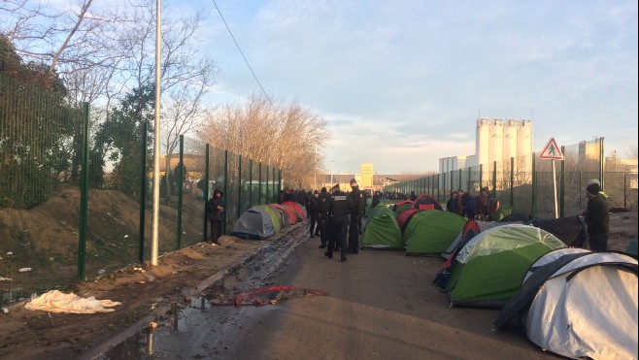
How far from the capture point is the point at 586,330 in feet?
18.5

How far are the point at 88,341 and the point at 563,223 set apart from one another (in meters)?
9.41

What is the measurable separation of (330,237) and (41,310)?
7698 millimetres

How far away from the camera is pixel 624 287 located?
563 cm

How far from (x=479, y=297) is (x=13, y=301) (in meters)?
6.49

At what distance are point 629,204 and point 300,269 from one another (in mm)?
18370

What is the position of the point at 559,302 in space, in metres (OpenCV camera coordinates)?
(2.66, 1.35, 5.89)

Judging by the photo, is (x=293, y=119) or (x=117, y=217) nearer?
(x=117, y=217)

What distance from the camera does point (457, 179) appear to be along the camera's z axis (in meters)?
33.6

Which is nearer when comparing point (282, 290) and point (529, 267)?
point (529, 267)

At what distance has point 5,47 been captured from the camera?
12586mm

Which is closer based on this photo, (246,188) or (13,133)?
(13,133)

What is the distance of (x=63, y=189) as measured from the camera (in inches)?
353

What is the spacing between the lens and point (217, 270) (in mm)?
11617

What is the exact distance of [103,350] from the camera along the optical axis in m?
5.70

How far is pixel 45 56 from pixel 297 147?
37.7 meters

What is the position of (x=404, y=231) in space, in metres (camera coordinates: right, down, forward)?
(2.57, 1.56, 16.09)

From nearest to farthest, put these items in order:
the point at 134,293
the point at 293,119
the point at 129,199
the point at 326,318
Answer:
the point at 326,318, the point at 134,293, the point at 129,199, the point at 293,119

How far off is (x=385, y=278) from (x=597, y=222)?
4.03 m

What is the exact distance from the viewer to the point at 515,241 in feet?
27.5

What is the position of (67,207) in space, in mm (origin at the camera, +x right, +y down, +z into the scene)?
(-4319, 466, 9125)

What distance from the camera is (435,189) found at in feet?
142

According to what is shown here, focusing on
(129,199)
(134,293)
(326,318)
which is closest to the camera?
(326,318)
